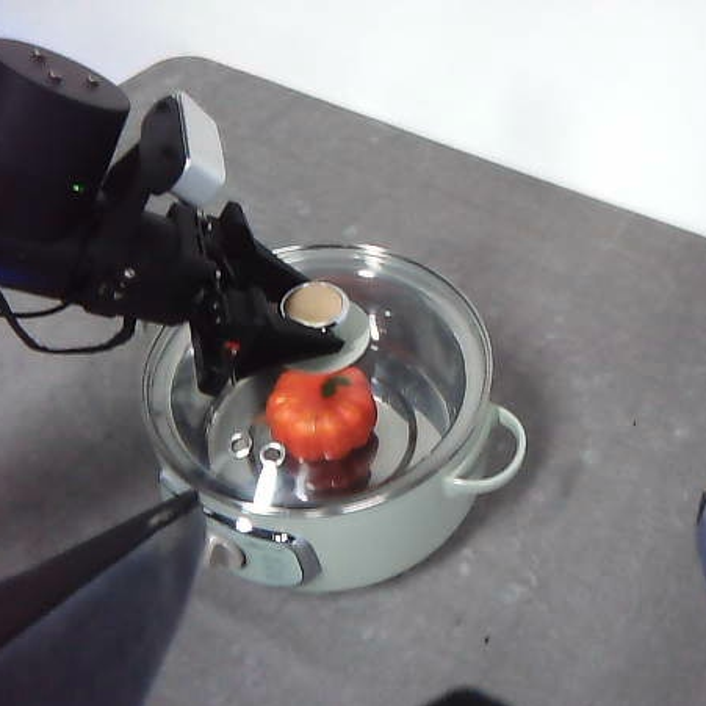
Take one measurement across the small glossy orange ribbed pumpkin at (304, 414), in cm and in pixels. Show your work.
True size ≈ 7.9 cm
Edges: (266, 417), (376, 411)
Size in the image = √((376 − 266)² + (417 − 411)²) = 110 px
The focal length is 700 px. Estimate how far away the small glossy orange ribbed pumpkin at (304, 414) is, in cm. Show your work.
Distance from the camera = focal length × true size ÷ size in the image = 700 × 7.9 ÷ 110 = 50.3 cm
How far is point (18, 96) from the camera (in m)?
0.306
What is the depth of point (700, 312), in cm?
72.6
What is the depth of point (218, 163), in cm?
36.4
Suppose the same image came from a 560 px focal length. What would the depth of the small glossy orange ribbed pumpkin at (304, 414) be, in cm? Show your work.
Distance from the camera = focal length × true size ÷ size in the image = 560 × 7.9 ÷ 110 = 40.2 cm
